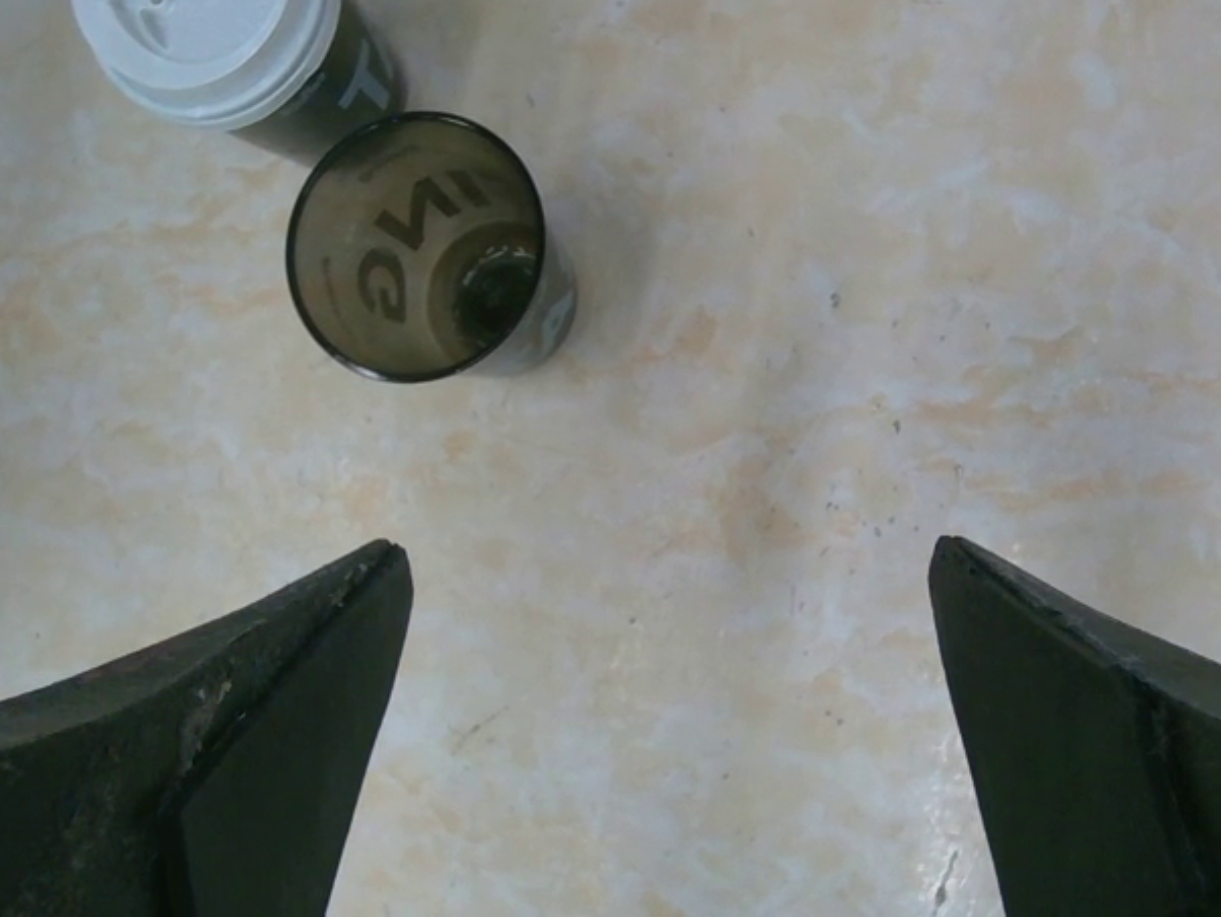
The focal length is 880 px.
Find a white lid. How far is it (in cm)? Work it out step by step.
Position in the image: (205, 15)
Edge pixels: (86, 36), (331, 36)
Apparent span = 331 - 86 = 245 px
Actual span ≈ 7.9 cm
Depth = focal length * actual span / apparent span = 880 * 7.9 / 245 = 28.4 cm
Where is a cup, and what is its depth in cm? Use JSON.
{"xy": [424, 266], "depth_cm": 35.5}
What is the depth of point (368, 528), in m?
0.377
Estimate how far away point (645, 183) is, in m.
0.370
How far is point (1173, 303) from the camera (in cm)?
33.9
